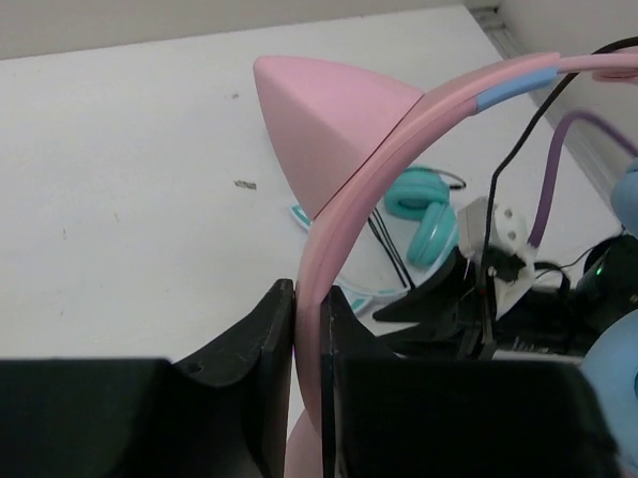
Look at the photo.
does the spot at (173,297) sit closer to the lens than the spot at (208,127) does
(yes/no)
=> Yes.
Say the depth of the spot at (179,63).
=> Approx. 67.9 cm.
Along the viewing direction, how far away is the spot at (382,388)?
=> Approx. 3.3 cm.
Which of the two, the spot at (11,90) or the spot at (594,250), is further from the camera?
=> The spot at (11,90).
